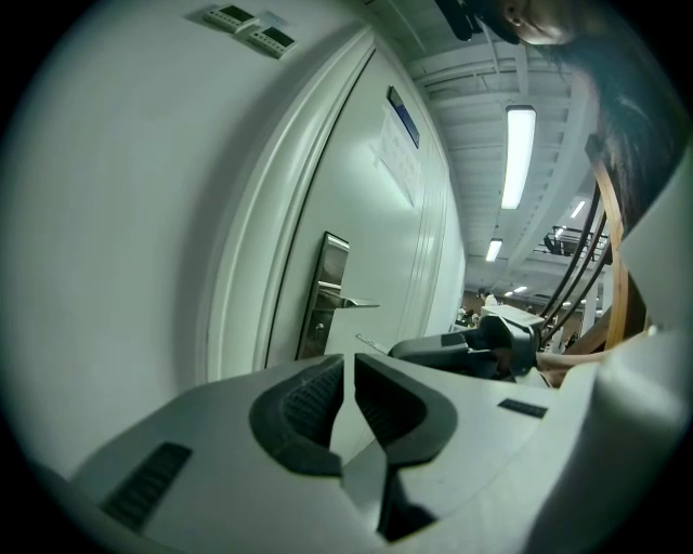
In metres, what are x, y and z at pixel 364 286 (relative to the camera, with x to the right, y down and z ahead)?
(0.045, 0.027, 0.436)

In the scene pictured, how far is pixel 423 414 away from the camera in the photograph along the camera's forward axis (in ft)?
0.156

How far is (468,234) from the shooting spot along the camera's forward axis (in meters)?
2.669

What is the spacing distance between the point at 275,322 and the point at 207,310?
0.381 feet

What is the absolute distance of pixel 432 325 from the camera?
1.292m

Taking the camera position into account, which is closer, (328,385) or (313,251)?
(328,385)

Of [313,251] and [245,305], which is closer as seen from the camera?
[245,305]

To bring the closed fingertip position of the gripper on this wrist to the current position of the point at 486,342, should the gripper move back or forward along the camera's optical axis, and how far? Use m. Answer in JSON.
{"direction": "forward", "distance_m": 0.026}

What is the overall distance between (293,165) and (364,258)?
0.266 m

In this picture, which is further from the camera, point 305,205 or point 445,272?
point 445,272

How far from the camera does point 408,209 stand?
0.582 metres

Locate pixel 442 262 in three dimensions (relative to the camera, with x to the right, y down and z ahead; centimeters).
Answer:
(76.2, -11.3, 120.4)

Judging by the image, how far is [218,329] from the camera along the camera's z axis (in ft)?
0.567

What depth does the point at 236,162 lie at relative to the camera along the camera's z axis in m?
0.174

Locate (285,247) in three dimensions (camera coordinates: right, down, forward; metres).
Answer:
(-0.102, -0.048, 0.255)

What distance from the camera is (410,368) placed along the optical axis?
79mm

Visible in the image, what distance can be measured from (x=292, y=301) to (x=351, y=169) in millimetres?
315

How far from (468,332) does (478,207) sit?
2.673 meters

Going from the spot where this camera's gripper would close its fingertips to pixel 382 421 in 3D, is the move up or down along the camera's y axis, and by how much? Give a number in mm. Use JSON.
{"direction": "down", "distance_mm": 28}

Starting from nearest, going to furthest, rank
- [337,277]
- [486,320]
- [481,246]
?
1. [486,320]
2. [337,277]
3. [481,246]

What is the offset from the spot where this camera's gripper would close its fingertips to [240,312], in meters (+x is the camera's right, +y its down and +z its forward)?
(-0.157, -0.003, 0.092)

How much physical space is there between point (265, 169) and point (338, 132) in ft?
0.714

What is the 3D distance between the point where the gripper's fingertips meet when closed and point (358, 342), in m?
0.376

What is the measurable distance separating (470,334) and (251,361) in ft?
1.012

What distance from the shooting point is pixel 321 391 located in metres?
0.076

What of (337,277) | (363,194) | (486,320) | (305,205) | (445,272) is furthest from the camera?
(445,272)

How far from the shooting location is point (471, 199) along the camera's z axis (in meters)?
1.792
